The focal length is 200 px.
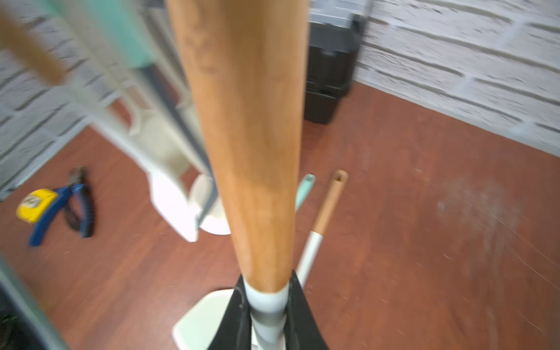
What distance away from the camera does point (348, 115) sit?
1.474 ft

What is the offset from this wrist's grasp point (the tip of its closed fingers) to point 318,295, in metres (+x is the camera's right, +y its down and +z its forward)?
(0.075, 0.129, 0.213)

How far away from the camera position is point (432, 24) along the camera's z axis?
0.345m

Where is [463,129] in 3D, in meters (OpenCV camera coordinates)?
(0.419, -0.086, 0.424)

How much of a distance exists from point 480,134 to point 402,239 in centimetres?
29.8

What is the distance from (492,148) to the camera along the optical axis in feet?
1.322

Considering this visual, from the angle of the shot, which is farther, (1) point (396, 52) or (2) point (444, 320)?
(1) point (396, 52)

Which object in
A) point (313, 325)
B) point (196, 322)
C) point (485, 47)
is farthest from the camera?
point (485, 47)

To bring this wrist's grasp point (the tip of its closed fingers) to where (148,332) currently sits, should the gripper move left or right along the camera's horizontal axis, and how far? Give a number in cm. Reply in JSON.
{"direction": "left", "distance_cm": 18.6}

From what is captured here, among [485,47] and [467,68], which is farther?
[467,68]

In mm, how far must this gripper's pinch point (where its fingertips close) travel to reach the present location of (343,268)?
274

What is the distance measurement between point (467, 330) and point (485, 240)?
138 millimetres

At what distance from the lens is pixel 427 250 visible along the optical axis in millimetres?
327

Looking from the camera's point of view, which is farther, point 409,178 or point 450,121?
point 450,121

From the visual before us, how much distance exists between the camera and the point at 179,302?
314 mm

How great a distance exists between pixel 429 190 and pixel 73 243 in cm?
67.0

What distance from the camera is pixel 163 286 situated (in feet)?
1.069

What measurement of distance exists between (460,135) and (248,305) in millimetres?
551

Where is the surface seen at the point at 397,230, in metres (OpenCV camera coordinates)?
(0.223, 0.095, 0.341)

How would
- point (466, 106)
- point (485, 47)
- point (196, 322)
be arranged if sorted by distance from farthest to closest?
1. point (466, 106)
2. point (485, 47)
3. point (196, 322)

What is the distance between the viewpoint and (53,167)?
0.432 m

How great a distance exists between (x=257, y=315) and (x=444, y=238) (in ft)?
1.314

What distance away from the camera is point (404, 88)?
44.9 centimetres

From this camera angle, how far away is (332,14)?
304 millimetres

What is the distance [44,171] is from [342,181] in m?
0.636

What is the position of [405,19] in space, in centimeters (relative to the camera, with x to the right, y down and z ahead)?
(24.8, -26.0, 35.8)

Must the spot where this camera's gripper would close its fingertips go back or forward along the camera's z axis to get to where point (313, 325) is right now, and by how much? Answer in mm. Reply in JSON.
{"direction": "back", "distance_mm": 32}
